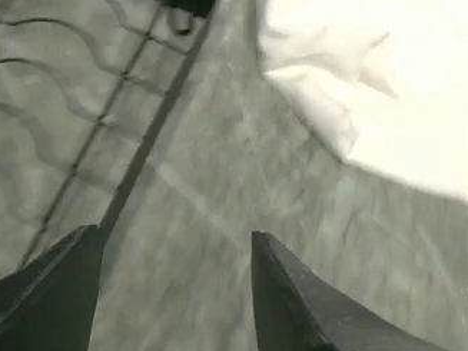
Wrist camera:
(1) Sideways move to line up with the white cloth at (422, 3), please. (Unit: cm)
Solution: right by 17.6 centimetres
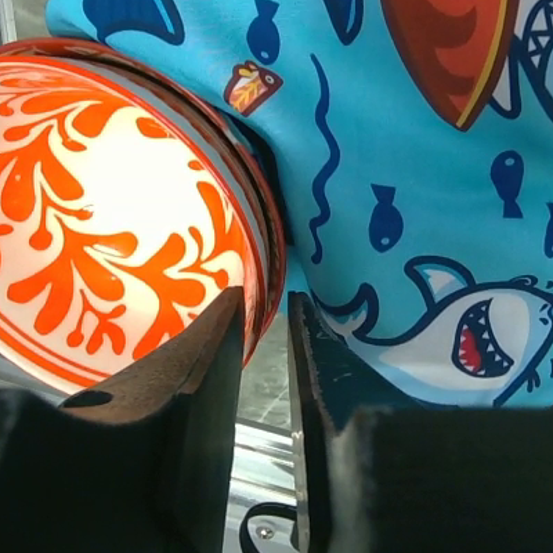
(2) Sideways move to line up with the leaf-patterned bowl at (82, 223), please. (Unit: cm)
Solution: left by 6.2 centimetres
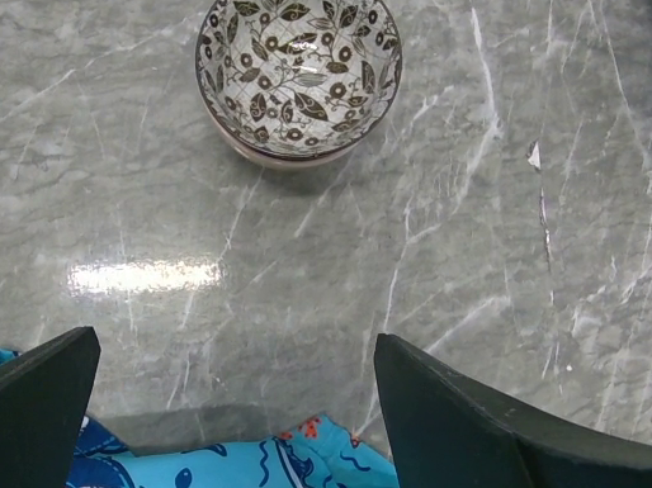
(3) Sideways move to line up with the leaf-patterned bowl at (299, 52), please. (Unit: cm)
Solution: right by 3.3 centimetres
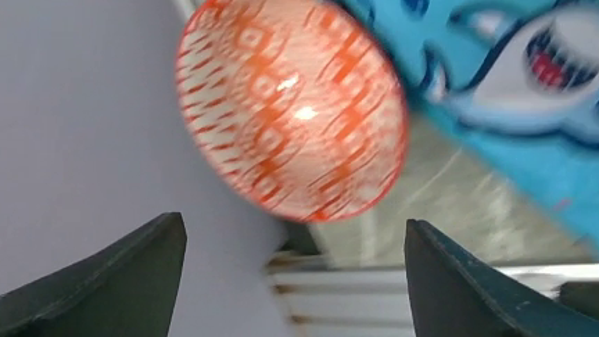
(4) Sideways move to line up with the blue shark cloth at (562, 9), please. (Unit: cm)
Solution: right by 8.6 centimetres
